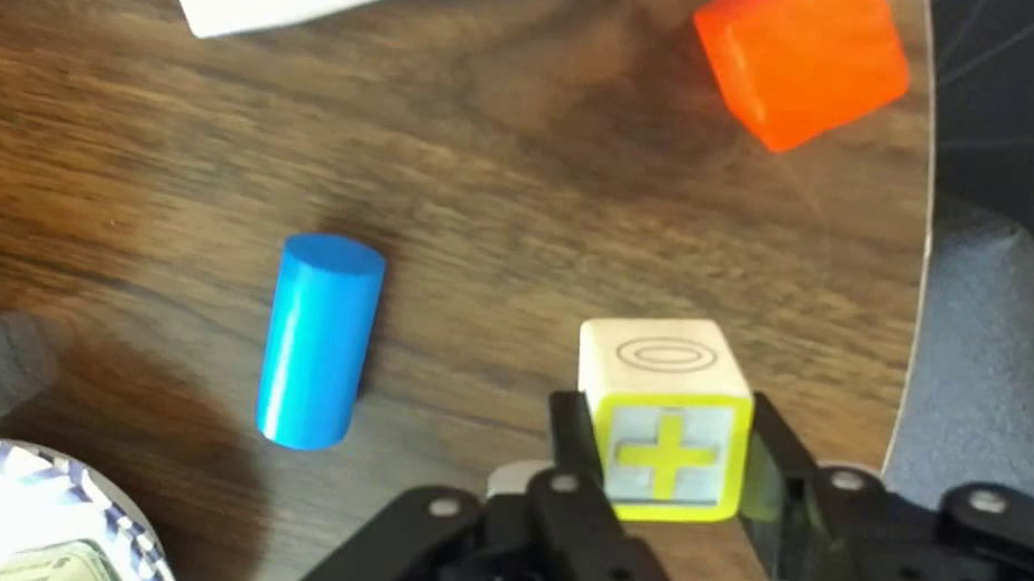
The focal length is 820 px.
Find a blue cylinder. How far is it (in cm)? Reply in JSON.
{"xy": [332, 266], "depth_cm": 23.3}
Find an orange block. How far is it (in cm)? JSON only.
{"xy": [795, 30], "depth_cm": 16.8}
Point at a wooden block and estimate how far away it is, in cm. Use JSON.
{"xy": [666, 389], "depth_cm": 15.1}
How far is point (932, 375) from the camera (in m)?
1.002
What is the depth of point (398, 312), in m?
0.264
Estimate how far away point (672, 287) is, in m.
0.252
